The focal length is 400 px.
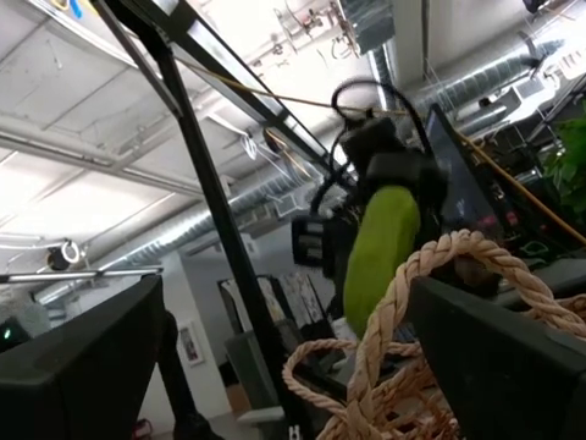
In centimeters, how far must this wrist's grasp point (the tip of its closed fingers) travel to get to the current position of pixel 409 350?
33.8

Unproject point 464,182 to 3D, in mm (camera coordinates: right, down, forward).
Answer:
(464, -102, 1124)

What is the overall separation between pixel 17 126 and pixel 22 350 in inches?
137.83

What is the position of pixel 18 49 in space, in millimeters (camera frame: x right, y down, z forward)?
(-1767, -1102, 2375)

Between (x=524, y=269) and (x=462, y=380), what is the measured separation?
130 mm

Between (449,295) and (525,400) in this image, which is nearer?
(525,400)

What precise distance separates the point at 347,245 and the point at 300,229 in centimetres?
6.1

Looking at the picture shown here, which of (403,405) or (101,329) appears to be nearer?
(101,329)

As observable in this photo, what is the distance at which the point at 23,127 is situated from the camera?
2.857 m

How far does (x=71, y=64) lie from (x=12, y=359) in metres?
3.221

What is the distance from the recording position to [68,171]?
3635 millimetres

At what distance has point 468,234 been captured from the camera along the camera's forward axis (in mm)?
189

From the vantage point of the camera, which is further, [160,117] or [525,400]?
[160,117]

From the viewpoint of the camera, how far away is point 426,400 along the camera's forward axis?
41.0 cm

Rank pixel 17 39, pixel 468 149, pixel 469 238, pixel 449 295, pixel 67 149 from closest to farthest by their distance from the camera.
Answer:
pixel 449 295
pixel 469 238
pixel 468 149
pixel 17 39
pixel 67 149

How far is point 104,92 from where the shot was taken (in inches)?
119.54

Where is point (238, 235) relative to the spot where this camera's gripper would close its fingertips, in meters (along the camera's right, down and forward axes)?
(-0.115, 0.013, 0.713)

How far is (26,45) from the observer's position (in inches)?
93.39

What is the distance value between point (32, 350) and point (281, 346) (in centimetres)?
74.5

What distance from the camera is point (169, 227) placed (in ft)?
16.715

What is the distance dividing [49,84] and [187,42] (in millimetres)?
1707

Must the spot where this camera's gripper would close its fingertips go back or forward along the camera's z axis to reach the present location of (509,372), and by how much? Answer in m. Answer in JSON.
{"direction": "back", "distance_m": 0.033}

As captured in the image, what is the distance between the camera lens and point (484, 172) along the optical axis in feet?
3.524

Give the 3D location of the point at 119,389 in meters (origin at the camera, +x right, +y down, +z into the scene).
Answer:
(-0.034, 0.033, 0.073)

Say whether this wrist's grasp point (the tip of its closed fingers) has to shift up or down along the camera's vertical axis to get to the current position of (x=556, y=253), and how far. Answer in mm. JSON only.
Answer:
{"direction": "down", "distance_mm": 96}

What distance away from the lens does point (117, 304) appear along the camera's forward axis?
80 mm

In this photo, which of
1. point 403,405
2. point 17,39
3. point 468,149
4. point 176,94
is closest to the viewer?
point 403,405
